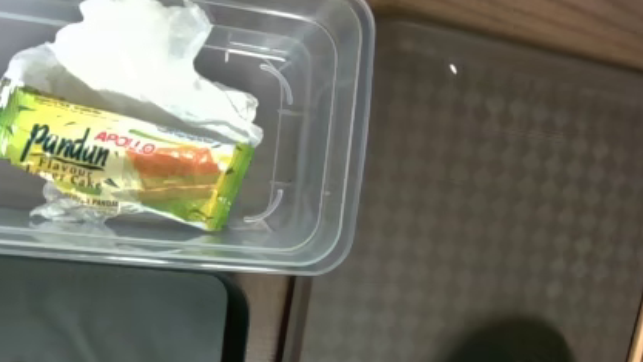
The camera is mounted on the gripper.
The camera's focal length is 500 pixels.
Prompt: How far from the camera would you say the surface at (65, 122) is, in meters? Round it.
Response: Depth: 0.25 m.

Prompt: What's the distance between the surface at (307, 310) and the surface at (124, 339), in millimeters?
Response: They're about 120 mm apart.

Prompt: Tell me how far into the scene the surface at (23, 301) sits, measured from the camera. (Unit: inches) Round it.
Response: The camera is 11 in from the surface at (23, 301).

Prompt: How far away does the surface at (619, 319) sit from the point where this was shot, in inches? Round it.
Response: It's about 15 in away.

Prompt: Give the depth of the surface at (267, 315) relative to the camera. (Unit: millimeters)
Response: 324 mm.

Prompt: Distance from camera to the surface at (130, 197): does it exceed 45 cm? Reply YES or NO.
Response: NO

